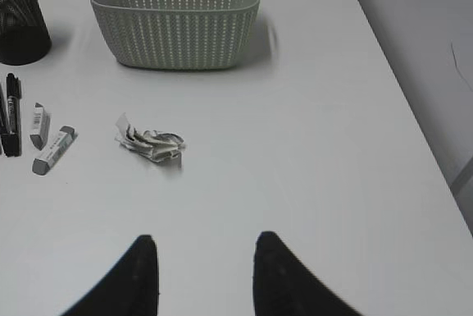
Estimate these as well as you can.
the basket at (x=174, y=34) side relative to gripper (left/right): Left
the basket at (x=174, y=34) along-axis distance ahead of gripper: 40.1 cm
